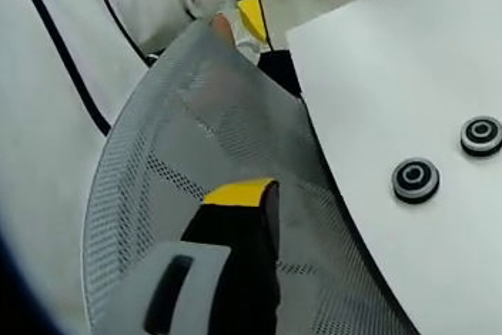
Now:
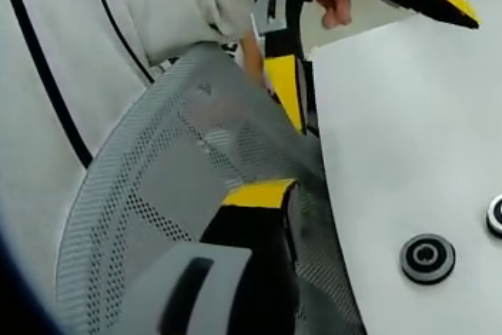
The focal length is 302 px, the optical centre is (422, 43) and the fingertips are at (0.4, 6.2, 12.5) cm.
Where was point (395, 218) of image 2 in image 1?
[380, 149]
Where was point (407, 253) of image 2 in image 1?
[397, 175]
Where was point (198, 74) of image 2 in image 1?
[194, 51]
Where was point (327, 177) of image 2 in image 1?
[314, 126]
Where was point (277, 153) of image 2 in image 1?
[268, 110]
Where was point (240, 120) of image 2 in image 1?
[233, 87]
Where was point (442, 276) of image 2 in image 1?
[430, 192]
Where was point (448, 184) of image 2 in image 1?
[424, 118]
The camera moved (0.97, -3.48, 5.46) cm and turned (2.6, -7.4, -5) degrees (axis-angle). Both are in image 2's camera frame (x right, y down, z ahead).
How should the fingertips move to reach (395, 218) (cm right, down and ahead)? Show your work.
In image 1: (380, 149)
Lens distortion: too large to triangulate
Depth by eye ~ 24.2 cm
Right of the camera ~ -2.5 cm
Down from the camera ~ 16.0 cm
Offset = (right, down, depth) - fingertips = (-2.5, 16.0, 24.2) - (0.4, 6.2, 12.5) = (-2.9, 9.8, 11.7) cm
Between the fingers? no
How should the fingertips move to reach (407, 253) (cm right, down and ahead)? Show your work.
In image 1: (397, 175)
Lens distortion: too large to triangulate
Depth by eye ~ 19.3 cm
Right of the camera ~ -1.2 cm
Down from the camera ~ 16.2 cm
Offset = (right, down, depth) - fingertips = (-1.2, 16.2, 19.3) - (0.4, 6.2, 12.5) = (-1.6, 10.0, 6.8) cm
Between the fingers? no
